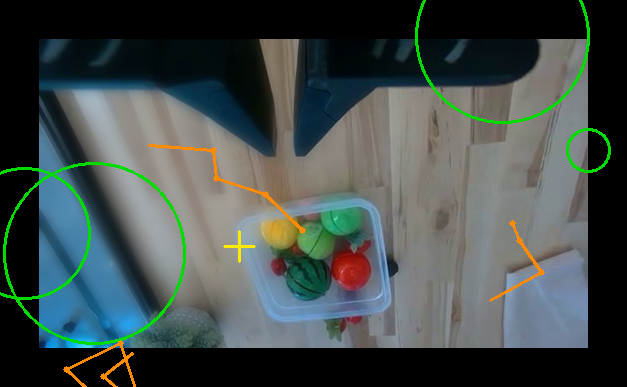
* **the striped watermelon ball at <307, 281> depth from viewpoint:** 380 mm
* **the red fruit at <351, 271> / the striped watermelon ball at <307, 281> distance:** 69 mm
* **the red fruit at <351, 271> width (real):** 56 mm
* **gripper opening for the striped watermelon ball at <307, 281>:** 63 mm
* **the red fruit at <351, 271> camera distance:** 403 mm
